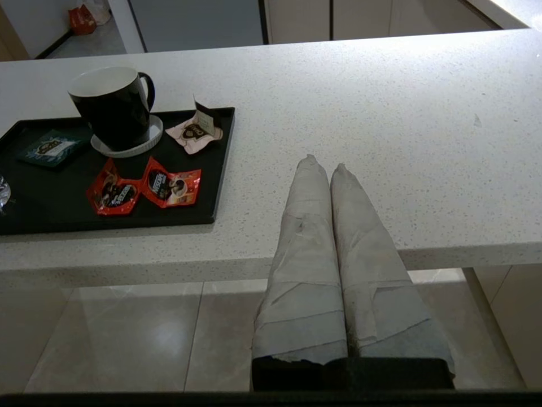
What's the range from the camera to point (165, 325)?
=> 131.0 centimetres
Point (471, 198) is it farther from camera than point (476, 375)?
=> No
Let me check the distance from point (336, 44) to point (165, 325).
=> 107.0 centimetres
Give the depth of point (431, 122) relative to the camera.
=> 52.2 centimetres
Point (336, 44) vs point (68, 250): how much deeper into the scene is the first?
=> 35.9 centimetres
Please report the distance between the lens and point (431, 62).
=> 66.7 centimetres
How far is it from point (471, 198) over to point (431, 122)?
=> 16.4 centimetres
